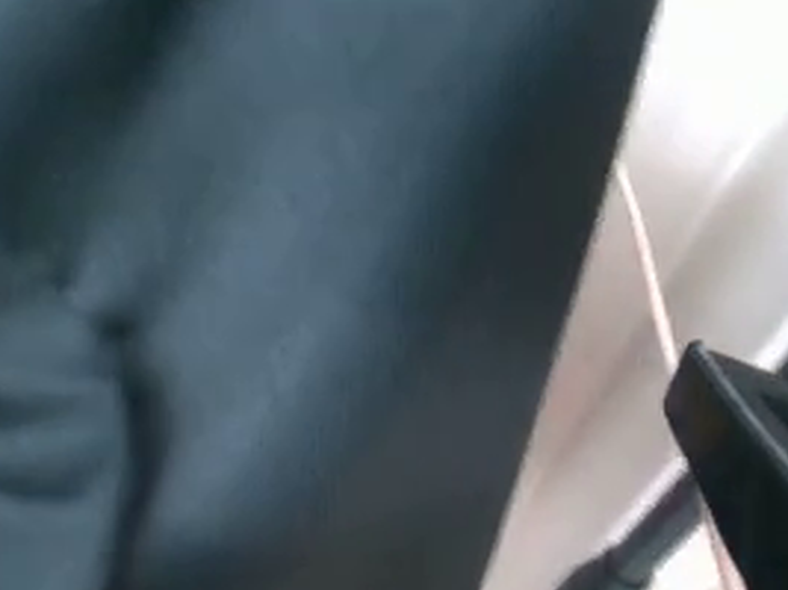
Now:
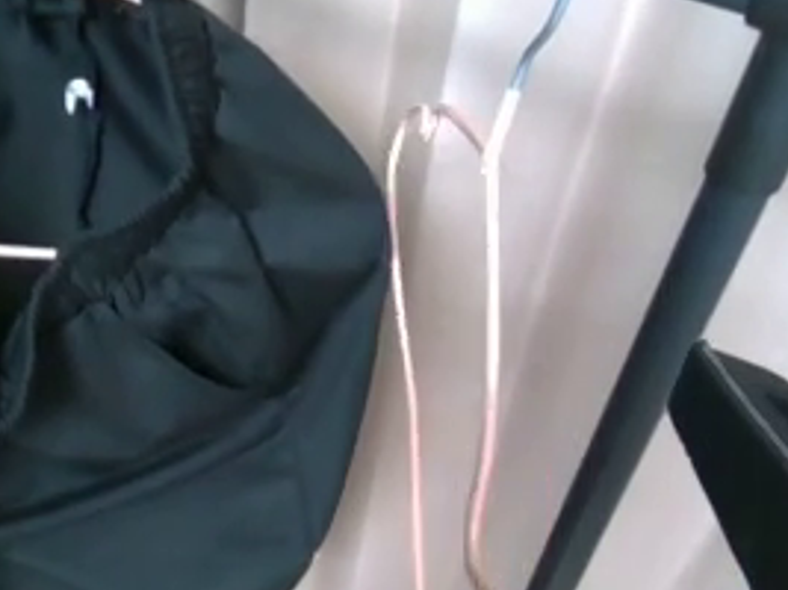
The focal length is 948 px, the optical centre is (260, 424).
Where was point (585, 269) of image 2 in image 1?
[787, 155]
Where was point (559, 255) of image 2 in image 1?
[761, 134]
